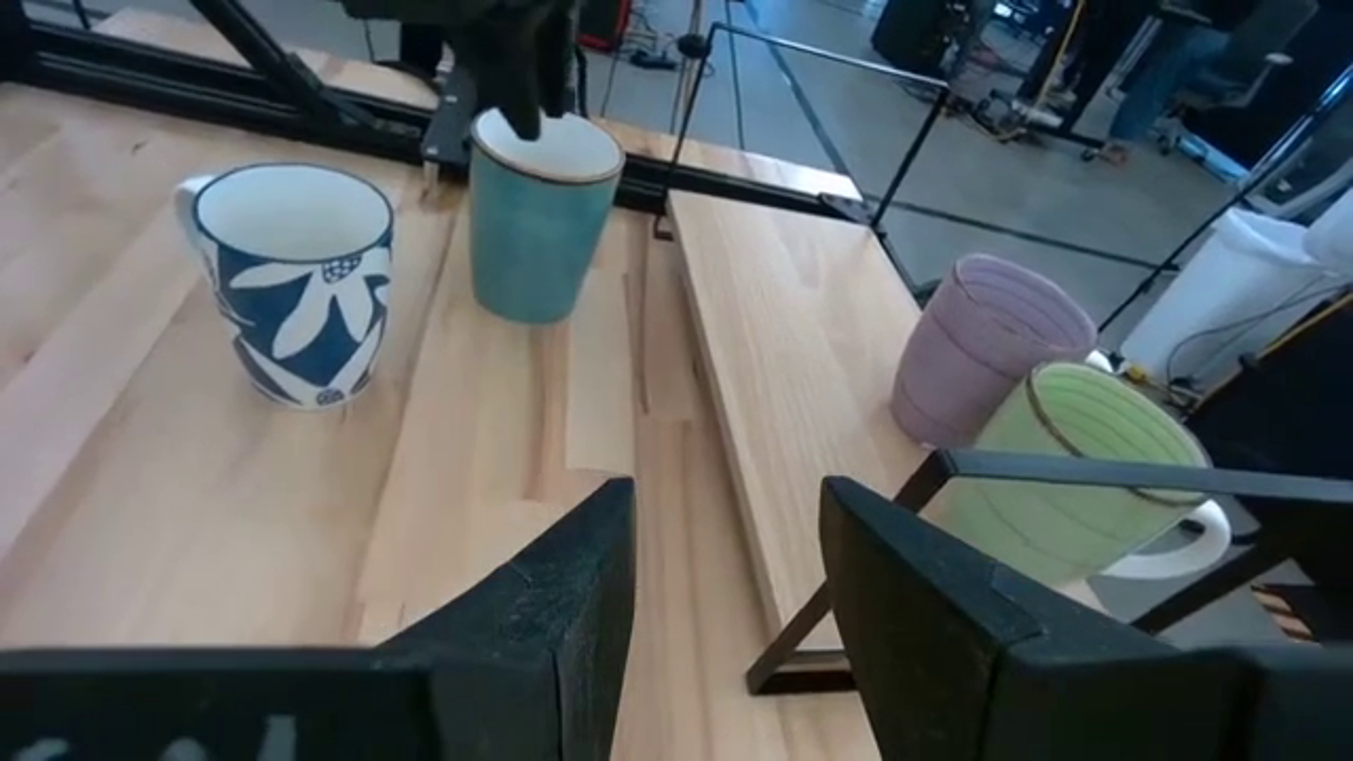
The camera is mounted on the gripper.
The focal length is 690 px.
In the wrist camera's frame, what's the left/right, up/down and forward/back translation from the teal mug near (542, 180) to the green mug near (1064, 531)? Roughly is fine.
right by 10 in, then down by 7 in, then back by 3 in
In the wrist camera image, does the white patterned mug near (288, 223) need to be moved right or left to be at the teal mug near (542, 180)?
right
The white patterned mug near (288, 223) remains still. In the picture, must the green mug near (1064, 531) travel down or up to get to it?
up
